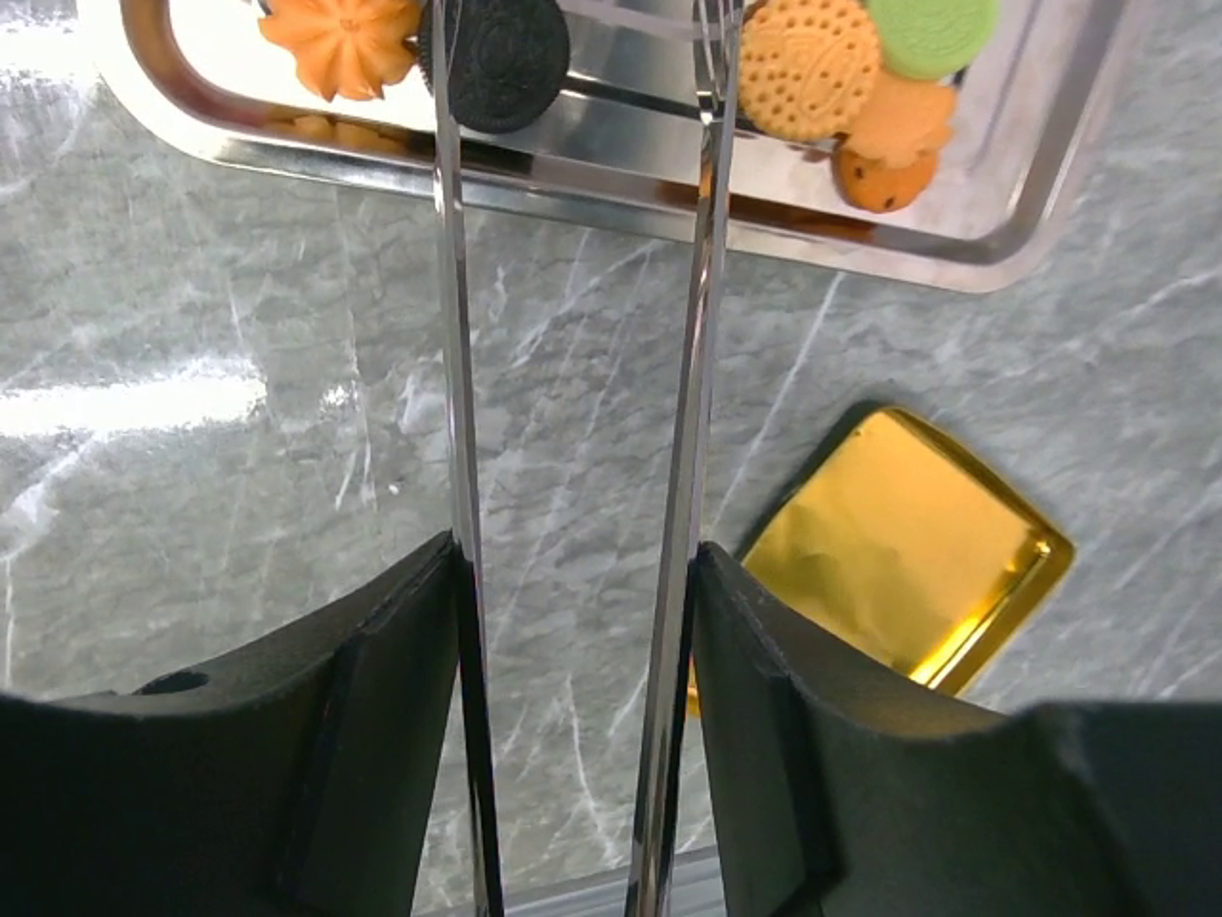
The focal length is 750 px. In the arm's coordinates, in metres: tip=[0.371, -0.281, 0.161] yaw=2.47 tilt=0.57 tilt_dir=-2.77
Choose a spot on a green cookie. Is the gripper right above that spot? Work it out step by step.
Green cookie: pixel (930, 39)
Spot straight below the gripper: (475, 366)
Offset right in the picture ~ 0.151 m
Offset up in the picture ~ 0.110 m
Picture right, in the arm's axes = (cos(yaw), sin(yaw)) = (cos(2.47), sin(2.47)) = (-0.783, 0.622)
Picture up, in the arm's axes = (-sin(yaw), cos(yaw)) = (-0.622, -0.783)
Move = offset right * picture right + offset up * picture up = 0.151 * (-0.783, 0.622) + 0.110 * (-0.622, -0.783) = (-0.187, 0.008) m
New position = tip + move = (0.371, -0.281) + (-0.187, 0.008) = (0.184, -0.273) m
Distance to move = sqrt((-0.187)**2 + 0.008**2) = 0.187 m
Lined up (within 0.02 m)? 0.187 >= 0.02, so no
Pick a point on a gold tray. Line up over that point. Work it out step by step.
Gold tray: pixel (902, 545)
Spot straight below the gripper: (475, 366)
Offset right in the picture ~ 0.205 m
Offset up in the picture ~ -0.105 m
Picture right, in the arm's axes = (cos(yaw), sin(yaw)) = (cos(2.47), sin(2.47)) = (-0.783, 0.622)
Picture up, in the arm's axes = (-sin(yaw), cos(yaw)) = (-0.622, -0.783)
Move = offset right * picture right + offset up * picture up = 0.205 * (-0.783, 0.622) + (-0.105) * (-0.622, -0.783) = (-0.095, 0.210) m
New position = tip + move = (0.371, -0.281) + (-0.095, 0.210) = (0.276, -0.071) m
Distance to move = sqrt((-0.095)**2 + 0.210**2) = 0.230 m
Lined up already (within 0.02 m)? 0.230 >= 0.02, so no
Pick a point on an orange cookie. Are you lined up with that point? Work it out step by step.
Orange cookie: pixel (808, 67)
Spot straight below the gripper: (475, 366)
Offset right in the picture ~ 0.109 m
Offset up in the picture ~ 0.101 m
Picture right, in the arm's axes = (cos(yaw), sin(yaw)) = (cos(2.47), sin(2.47)) = (-0.783, 0.622)
Picture up, in the arm's axes = (-sin(yaw), cos(yaw)) = (-0.622, -0.783)
Move = offset right * picture right + offset up * picture up = 0.109 * (-0.783, 0.622) + 0.101 * (-0.622, -0.783) = (-0.148, -0.011) m
New position = tip + move = (0.371, -0.281) + (-0.148, -0.011) = (0.223, -0.292) m
Distance to move = sqrt((-0.148)**2 + (-0.011)**2) = 0.148 m
Lined up (within 0.02 m)? 0.148 >= 0.02, so no
